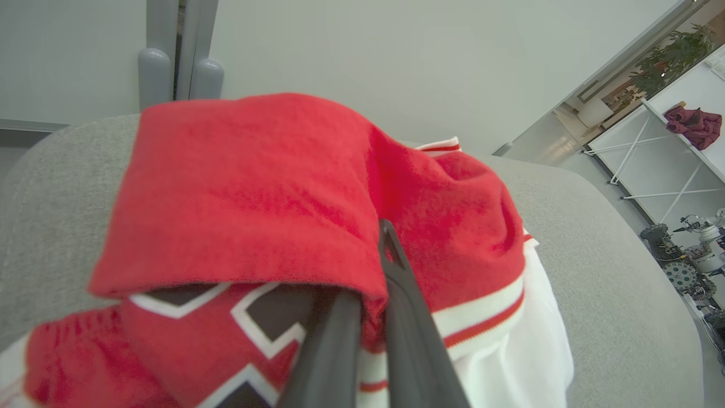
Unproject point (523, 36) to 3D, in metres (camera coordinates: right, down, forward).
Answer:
(0.350, -0.363, 0.594)

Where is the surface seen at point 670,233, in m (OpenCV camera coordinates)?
(2.763, 0.282, 2.372)

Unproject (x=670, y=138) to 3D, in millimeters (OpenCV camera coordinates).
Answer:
(2882, -599, 2467)

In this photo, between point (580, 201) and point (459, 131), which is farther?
point (459, 131)

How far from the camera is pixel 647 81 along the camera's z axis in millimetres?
3154

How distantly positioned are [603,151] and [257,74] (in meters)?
3.698

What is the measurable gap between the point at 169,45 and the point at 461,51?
524 mm

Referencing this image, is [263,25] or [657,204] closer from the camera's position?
[263,25]

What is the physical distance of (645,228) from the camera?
2.324m

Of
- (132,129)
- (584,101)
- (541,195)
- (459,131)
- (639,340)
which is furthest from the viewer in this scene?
(584,101)

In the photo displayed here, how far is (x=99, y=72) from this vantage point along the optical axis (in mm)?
368

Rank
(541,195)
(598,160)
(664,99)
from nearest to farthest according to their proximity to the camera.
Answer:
(541,195), (664,99), (598,160)

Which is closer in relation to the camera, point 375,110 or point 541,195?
point 541,195

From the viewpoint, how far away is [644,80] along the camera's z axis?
10.445ft

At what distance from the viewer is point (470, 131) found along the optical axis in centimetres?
84.8

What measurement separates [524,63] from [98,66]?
0.835 m

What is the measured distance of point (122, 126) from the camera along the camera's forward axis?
0.194 meters

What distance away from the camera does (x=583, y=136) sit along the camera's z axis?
331.6 cm

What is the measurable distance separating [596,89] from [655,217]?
200.2cm

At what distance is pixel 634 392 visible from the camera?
26.2 centimetres

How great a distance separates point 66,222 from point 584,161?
364.0 cm

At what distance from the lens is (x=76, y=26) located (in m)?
0.316

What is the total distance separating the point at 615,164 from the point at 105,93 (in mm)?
3877
